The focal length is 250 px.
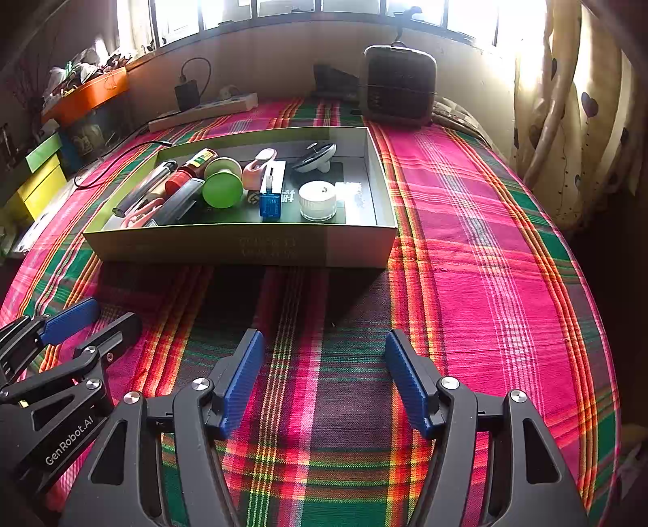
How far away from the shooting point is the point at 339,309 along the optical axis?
5.41 inches

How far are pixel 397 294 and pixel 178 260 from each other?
146 mm

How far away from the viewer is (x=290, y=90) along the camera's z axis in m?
0.46

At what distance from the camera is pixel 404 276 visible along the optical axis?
0.15 m

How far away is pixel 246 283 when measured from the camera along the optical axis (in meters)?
0.15

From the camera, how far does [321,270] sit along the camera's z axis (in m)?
0.15

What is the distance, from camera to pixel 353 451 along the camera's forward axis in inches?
3.57

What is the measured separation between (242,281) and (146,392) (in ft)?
0.30

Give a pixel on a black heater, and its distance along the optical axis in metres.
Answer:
(399,83), 0.279 metres

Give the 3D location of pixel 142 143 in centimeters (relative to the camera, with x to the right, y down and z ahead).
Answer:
(-37.0, -26.4, 36.2)

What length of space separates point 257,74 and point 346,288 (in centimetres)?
55.9

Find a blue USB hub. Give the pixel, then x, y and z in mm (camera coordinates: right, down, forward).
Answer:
[270,203], at (-37, -49, 171)

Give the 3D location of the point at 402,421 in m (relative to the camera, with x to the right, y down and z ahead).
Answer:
(0.038, 0.070, 0.098)

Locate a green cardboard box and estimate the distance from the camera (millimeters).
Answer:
(243, 245), 140 millimeters

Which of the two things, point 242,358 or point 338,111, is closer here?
point 242,358

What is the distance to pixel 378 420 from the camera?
99 millimetres

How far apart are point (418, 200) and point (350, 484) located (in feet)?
0.68

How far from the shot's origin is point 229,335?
0.13 meters

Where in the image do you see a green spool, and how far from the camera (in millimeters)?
(222, 187), 177 millimeters

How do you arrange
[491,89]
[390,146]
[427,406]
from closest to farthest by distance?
[427,406] → [390,146] → [491,89]

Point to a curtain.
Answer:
(575, 122)

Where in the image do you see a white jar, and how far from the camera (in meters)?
(318, 200), 0.167 meters

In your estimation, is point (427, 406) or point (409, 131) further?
point (409, 131)
